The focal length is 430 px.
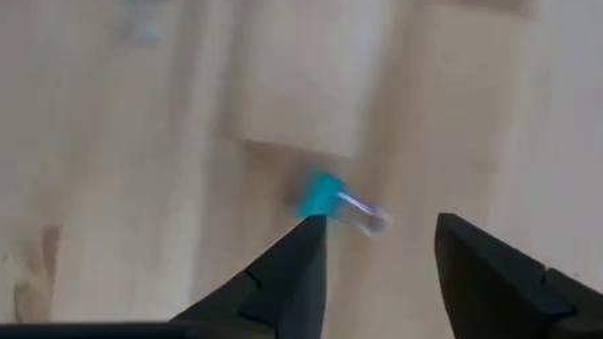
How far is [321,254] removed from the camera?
0.289 feet

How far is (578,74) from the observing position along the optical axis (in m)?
0.121

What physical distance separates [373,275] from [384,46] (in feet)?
0.232

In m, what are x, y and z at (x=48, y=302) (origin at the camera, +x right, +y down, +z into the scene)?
(-0.081, 0.043, 0.150)

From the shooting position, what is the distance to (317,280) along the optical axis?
0.087m

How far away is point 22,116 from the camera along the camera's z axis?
14.3 centimetres

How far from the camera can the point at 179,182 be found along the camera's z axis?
0.140 m

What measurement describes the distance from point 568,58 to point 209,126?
0.361ft

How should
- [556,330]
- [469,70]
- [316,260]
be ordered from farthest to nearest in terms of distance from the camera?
1. [469,70]
2. [316,260]
3. [556,330]

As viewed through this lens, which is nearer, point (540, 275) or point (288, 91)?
point (540, 275)

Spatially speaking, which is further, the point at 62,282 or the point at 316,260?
the point at 62,282

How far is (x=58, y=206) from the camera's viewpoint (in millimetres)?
145

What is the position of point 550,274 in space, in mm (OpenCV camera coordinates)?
(42, 18, 71)

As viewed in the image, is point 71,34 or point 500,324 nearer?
point 500,324

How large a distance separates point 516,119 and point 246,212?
0.087 metres

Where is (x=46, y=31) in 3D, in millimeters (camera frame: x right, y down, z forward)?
(-76, -42, 138)

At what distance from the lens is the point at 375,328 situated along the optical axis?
5.48 inches

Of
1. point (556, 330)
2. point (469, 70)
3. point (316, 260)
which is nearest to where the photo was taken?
point (556, 330)

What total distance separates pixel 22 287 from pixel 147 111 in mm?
72

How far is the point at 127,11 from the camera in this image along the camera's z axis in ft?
0.441

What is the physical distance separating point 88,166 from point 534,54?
5.51 inches

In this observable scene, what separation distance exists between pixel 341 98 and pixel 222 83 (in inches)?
1.42

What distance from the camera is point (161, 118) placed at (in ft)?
0.452
